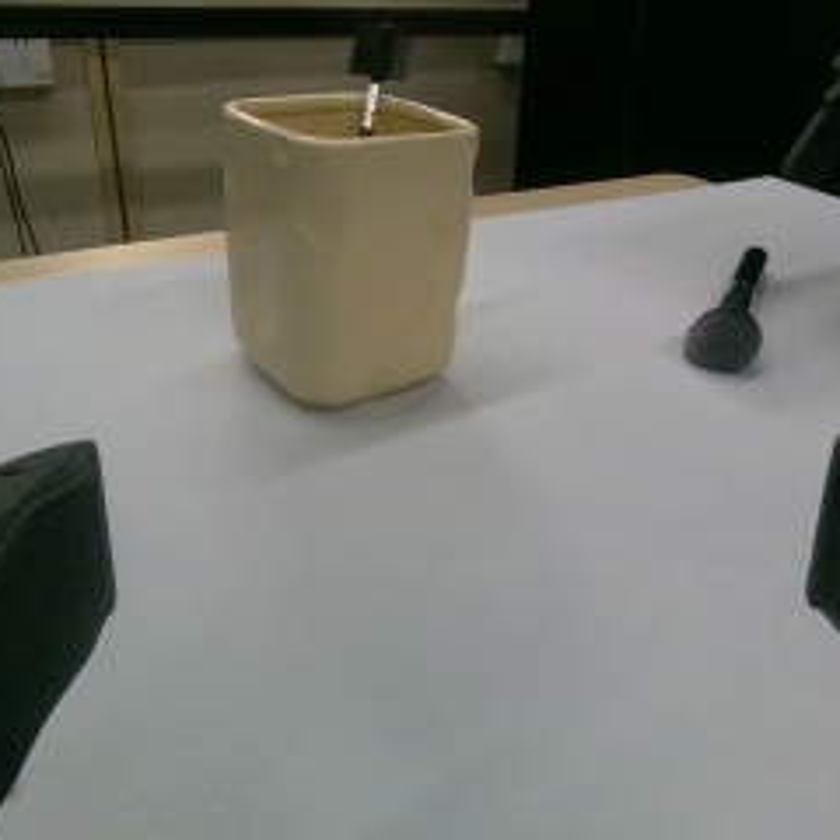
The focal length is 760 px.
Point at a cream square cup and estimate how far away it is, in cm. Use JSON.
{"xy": [348, 246], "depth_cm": 27.1}
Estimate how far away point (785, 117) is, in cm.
118.9
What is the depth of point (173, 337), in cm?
36.5
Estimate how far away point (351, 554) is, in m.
0.244
